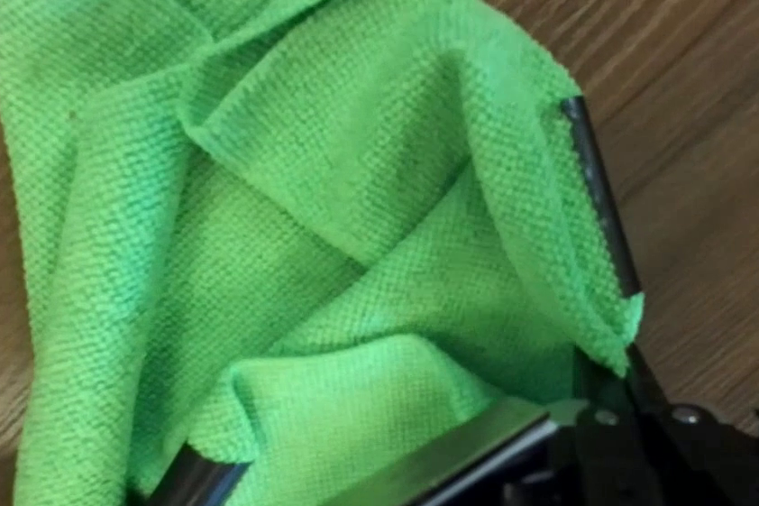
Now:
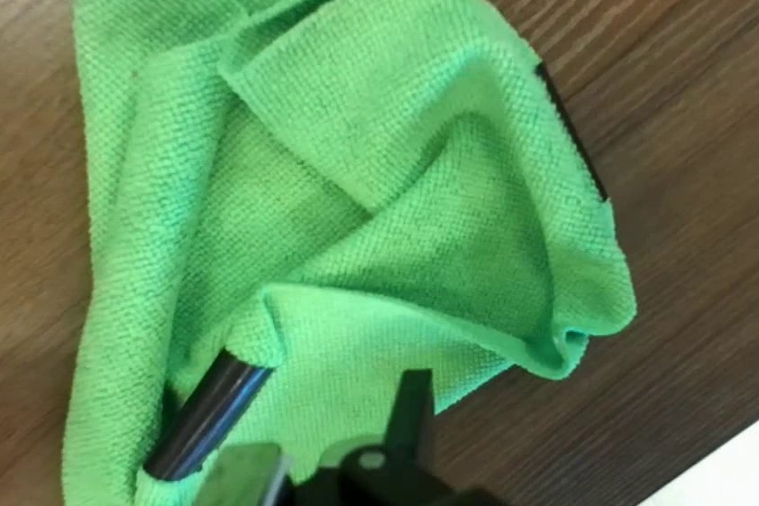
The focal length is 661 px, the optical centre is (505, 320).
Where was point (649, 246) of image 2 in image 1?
[719, 276]
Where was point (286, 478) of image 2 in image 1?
on the gripper
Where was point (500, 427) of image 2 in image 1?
hidden
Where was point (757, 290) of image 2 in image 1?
out of view
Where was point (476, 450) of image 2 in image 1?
out of view
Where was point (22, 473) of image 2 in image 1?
out of view
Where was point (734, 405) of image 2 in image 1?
out of view
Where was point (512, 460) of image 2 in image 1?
out of view
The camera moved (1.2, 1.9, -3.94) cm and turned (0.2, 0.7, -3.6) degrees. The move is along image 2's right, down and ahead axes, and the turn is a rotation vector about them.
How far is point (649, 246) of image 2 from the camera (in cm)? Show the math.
Match in image 1: (719, 276)
Lens distortion: small
Without the rotation = (719, 276) rotated by (-0.2, -0.7, 3.6) degrees = (712, 292)
Shift in x = 712 − 649 = 63 px
Pixels from centre = 712 − 505 = 207 px
Depth = (focal length × move right − pixels from centre × move ahead) / shift = (661 × 1.2 − 207 × (-3.94)) / 63 = (793.2 − (-815.58)) / 63 = 1608.78 / 63 = 25.5 cm
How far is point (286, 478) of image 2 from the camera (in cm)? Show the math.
Match in image 1: it moves with the camera, so can't triangulate
Estimated depth ≈ 11.1 cm
